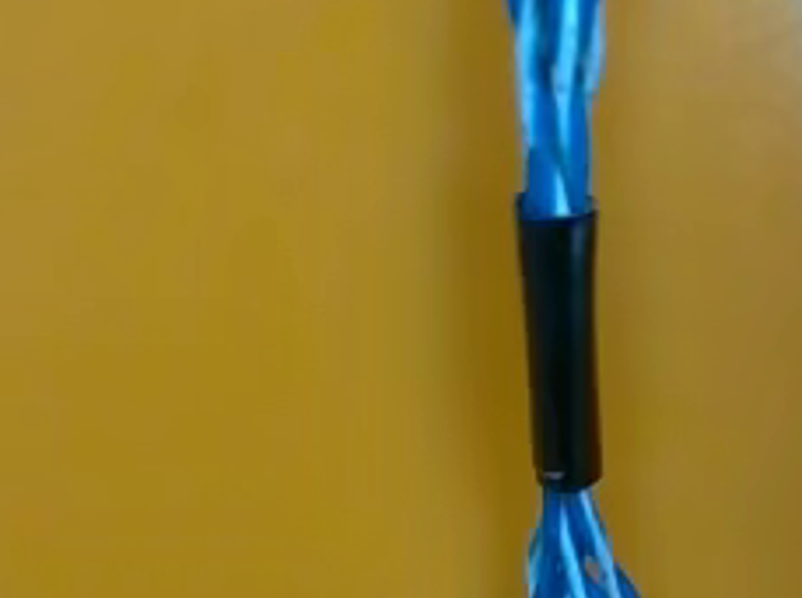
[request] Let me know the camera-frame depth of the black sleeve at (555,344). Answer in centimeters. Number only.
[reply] 9.7
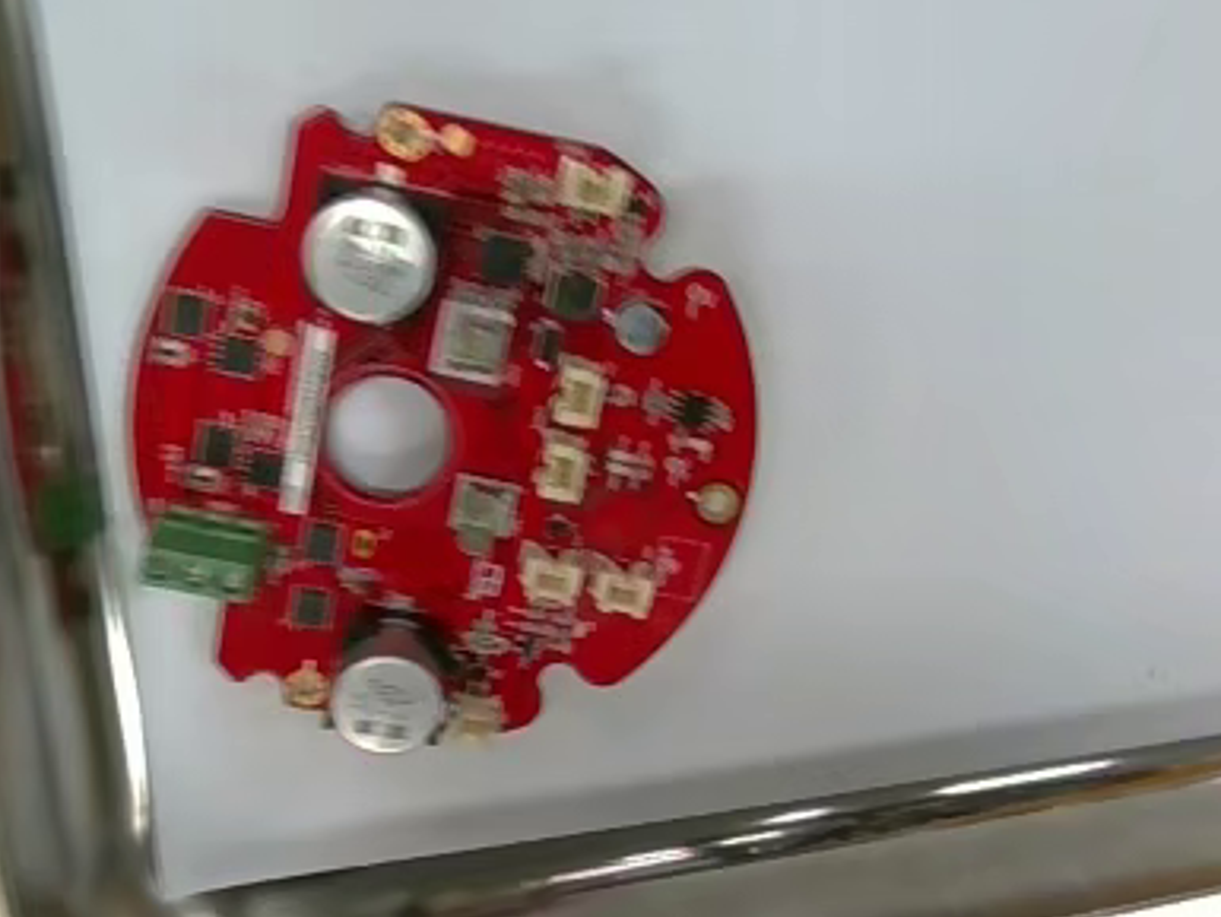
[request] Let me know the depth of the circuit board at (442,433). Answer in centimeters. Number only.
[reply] 18.4
